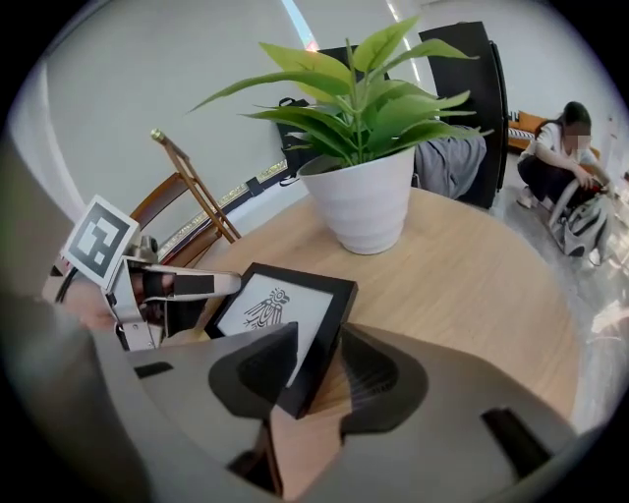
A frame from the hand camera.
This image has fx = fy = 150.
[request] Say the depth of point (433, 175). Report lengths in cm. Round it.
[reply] The camera is 36 cm from point (433, 175).
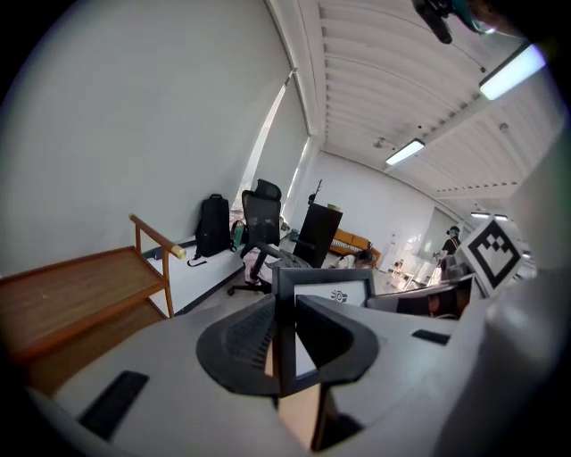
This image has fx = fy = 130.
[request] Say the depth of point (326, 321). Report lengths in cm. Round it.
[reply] The camera is 7 cm from point (326, 321).
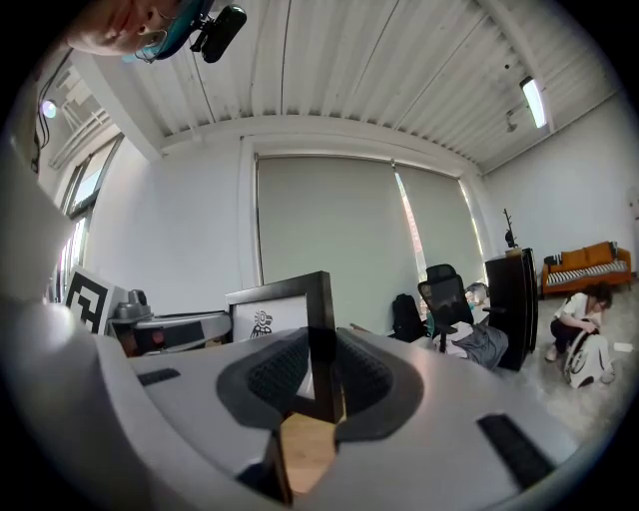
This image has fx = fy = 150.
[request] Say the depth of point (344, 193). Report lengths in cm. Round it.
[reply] The camera is 162 cm from point (344, 193).
